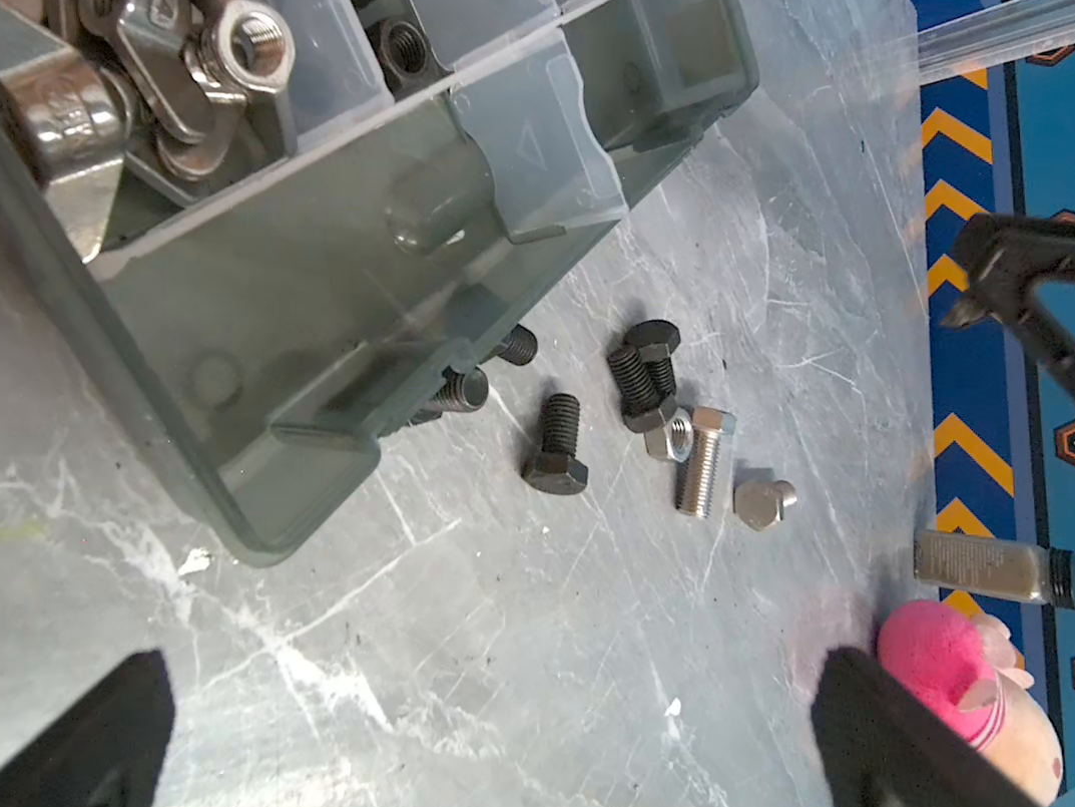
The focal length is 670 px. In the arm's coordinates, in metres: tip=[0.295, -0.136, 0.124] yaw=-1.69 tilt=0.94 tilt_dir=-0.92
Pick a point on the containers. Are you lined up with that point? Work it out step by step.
Containers: pixel (289, 258)
Spot straight below the gripper: (182, 562)
Gap right in the image ≈ 0.024 m
Gap up in the image ≈ 0.076 m
Image right, in the arm's axes = (cos(yaw), sin(yaw)) = (cos(-1.69), sin(-1.69)) = (-0.119, -0.993)
Image up, in the arm's axes = (-sin(yaw), cos(yaw)) = (0.993, -0.119)
Move = gap right × image right + gap up × image up = 0.024 × (-0.119, -0.993) + 0.076 × (0.993, -0.119) = (0.073, -0.033) m
New position = tip + move = (0.295, -0.136) + (0.073, -0.033) = (0.368, -0.169) m
Length of the move = √(0.073² + (-0.033)²) = 0.080 m
Lined up (within 0.02 m)? 0.080 ≥ 0.02, so no
